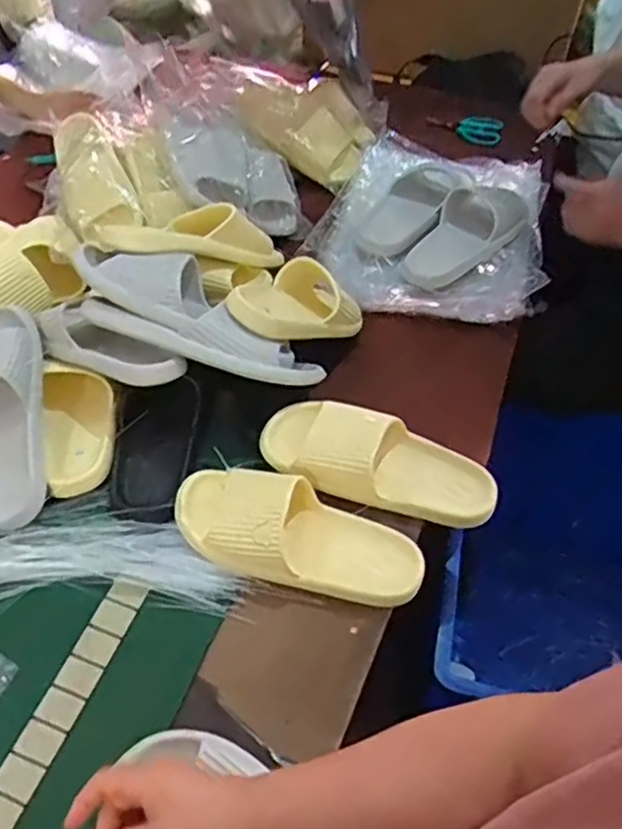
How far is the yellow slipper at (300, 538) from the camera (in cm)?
66.2
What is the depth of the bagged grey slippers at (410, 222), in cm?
98.2
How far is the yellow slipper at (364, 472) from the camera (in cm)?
71.2
